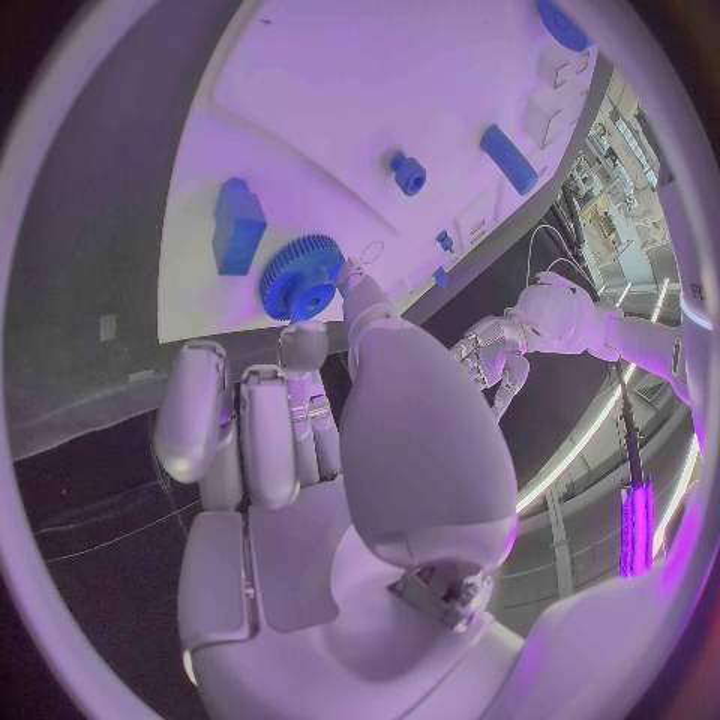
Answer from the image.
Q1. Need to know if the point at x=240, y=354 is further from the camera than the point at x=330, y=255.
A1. yes

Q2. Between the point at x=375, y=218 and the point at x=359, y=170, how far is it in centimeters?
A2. Somewhere around 5.1cm.

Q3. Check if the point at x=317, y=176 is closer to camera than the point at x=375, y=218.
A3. yes

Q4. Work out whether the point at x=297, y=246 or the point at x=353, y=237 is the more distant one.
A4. The more distant is the point at x=353, y=237.

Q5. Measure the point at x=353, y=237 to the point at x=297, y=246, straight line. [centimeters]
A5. About 4.6cm.

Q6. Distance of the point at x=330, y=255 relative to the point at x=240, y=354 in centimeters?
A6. About 13.9cm.

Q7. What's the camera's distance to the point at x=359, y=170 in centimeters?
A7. The depth is 7.8cm.

